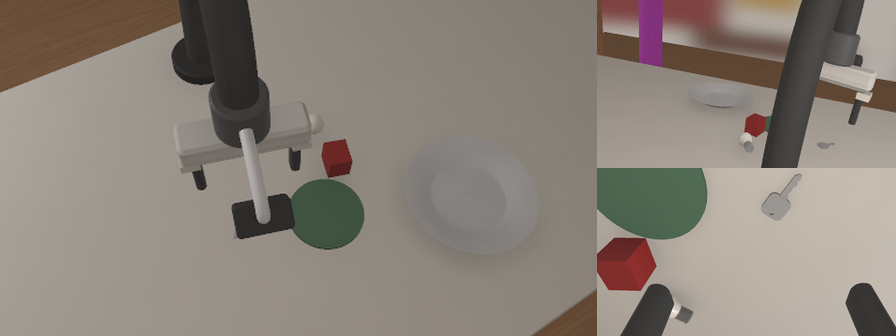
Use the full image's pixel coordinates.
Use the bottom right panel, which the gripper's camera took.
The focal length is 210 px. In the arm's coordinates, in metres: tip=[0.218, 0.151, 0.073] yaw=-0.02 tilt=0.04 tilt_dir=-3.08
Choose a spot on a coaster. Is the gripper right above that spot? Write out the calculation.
Coaster: pixel (649, 181)
Spot straight below the gripper: (762, 225)
Error right in the picture ≈ -0.091 m
Error up in the picture ≈ 0.041 m
Picture right, in the arm's axes = (cos(yaw), sin(yaw)) = (cos(-0.02), sin(-0.02)) = (1.000, -0.020)
Picture up, in the arm's axes = (-sin(yaw), cos(yaw)) = (0.020, 1.000)
Move = error right · picture right + error up · picture up = -0.091 · (1.000, -0.020) + 0.041 · (0.020, 1.000) = (-0.090, 0.043) m
Goal = tip + move = (0.218, 0.151) + (-0.090, 0.043) = (0.128, 0.194) m
Distance to move = √((-0.090)² + 0.043²) = 0.100 m
Lined up (within 0.02 m)? 0.100 ≥ 0.02, so no
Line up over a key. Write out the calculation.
Key: pixel (780, 200)
Spot straight below the gripper: (762, 225)
Error right in the picture ≈ 0.014 m
Error up in the picture ≈ 0.025 m
Picture right, in the arm's axes = (cos(yaw), sin(yaw)) = (cos(-0.02), sin(-0.02)) = (1.000, -0.020)
Picture up, in the arm's axes = (-sin(yaw), cos(yaw)) = (0.020, 1.000)
Move = error right · picture right + error up · picture up = 0.014 · (1.000, -0.020) + 0.025 · (0.020, 1.000) = (0.015, 0.025) m
Goal = tip + move = (0.218, 0.151) + (0.015, 0.025) = (0.233, 0.176) m
Distance to move = √(0.015² + 0.025²) = 0.029 m
Lined up already (within 0.02 m)? 0.029 ≥ 0.02, so no
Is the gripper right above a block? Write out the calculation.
Block: pixel (625, 264)
Spot straight below the gripper: (762, 225)
Error right in the picture ≈ -0.116 m
Error up in the picture ≈ -0.019 m
Picture right, in the arm's axes = (cos(yaw), sin(yaw)) = (cos(-0.02), sin(-0.02)) = (1.000, -0.020)
Picture up, in the arm's axes = (-sin(yaw), cos(yaw)) = (0.020, 1.000)
Move = error right · picture right + error up · picture up = -0.116 · (1.000, -0.020) + (-0.019) · (0.020, 1.000) = (-0.116, -0.017) m
Goal = tip + move = (0.218, 0.151) + (-0.116, -0.017) = (0.102, 0.134) m
Distance to move = √((-0.116)² + (-0.017)²) = 0.117 m
Lined up (within 0.02 m)? 0.117 ≥ 0.02, so no
